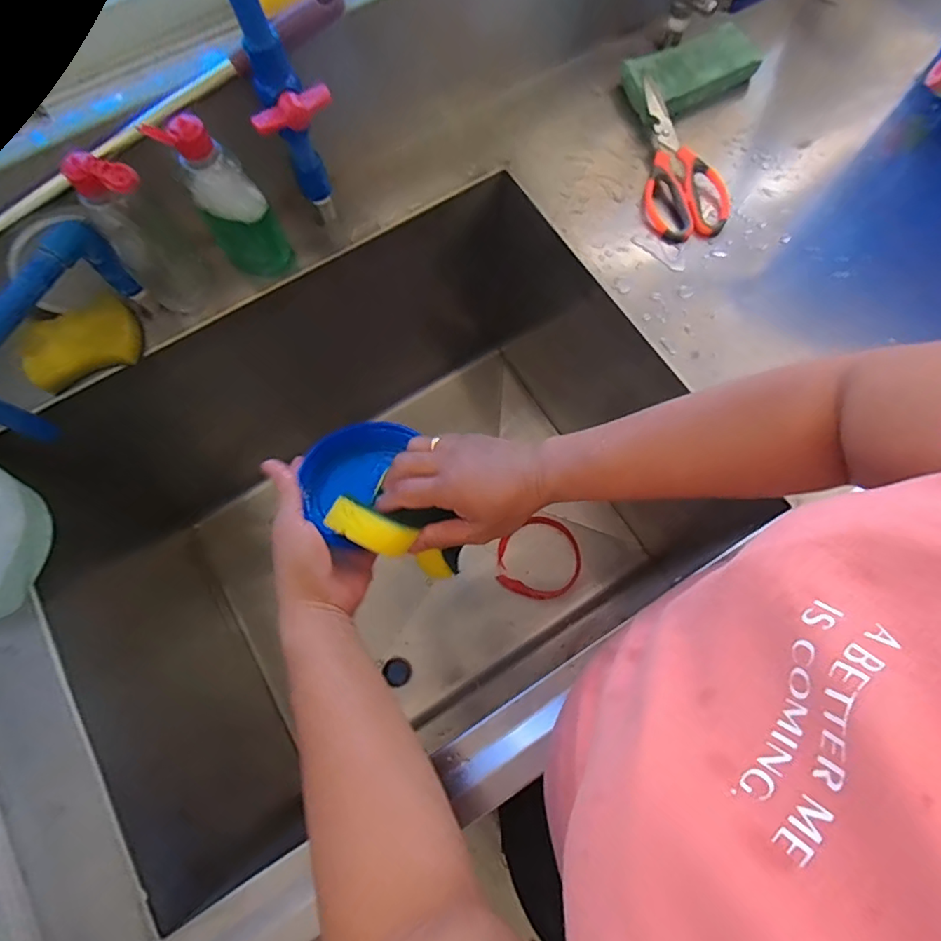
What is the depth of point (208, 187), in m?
0.454
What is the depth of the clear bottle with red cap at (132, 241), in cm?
47.5
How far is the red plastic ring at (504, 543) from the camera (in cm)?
82.5
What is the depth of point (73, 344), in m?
0.493
